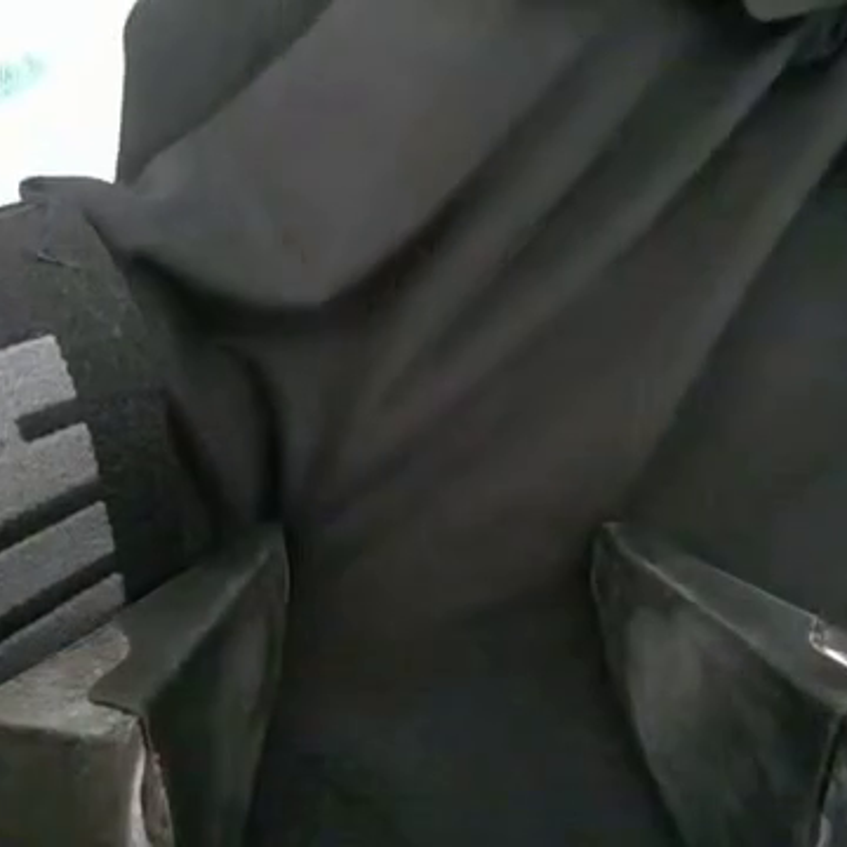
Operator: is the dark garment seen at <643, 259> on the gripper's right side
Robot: Yep.
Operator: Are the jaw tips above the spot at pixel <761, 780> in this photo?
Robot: Yep.
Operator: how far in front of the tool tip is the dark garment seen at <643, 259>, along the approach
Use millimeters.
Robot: 17mm.
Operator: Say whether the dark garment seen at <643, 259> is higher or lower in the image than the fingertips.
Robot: Higher.
